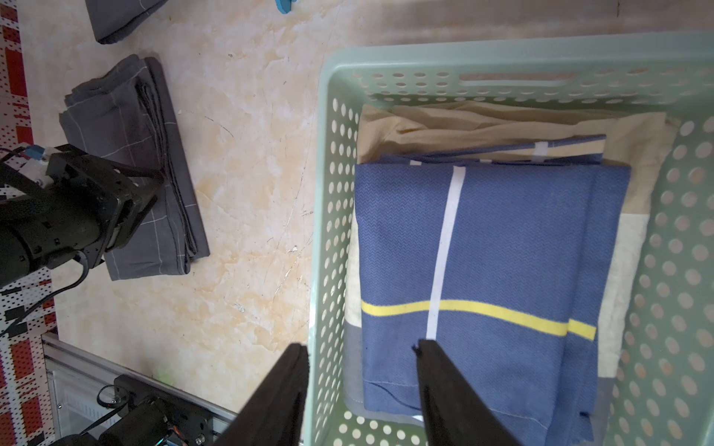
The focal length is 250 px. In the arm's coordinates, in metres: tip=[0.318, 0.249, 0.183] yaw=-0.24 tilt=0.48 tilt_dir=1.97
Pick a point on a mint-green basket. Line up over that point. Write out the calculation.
Mint-green basket: pixel (630, 71)
Spot straight below the gripper: (396, 280)
Offset right in the picture ≈ 0.129 m
Offset up in the picture ≈ 0.126 m
Picture right, in the arm's axes = (cos(yaw), sin(yaw)) = (cos(-0.24), sin(-0.24)) = (0.971, -0.238)
Picture up, in the arm's axes = (-sin(yaw), cos(yaw)) = (0.238, 0.971)
Move = offset right × picture right + offset up × picture up = 0.129 × (0.971, -0.238) + 0.126 × (0.238, 0.971) = (0.155, 0.092) m
Target = tip + move = (0.318, 0.249) + (0.155, 0.092) = (0.473, 0.341) m
Length of the move = √(0.155² + 0.092²) = 0.180 m
Lined up already (within 0.02 m)? 0.180 ≥ 0.02, so no
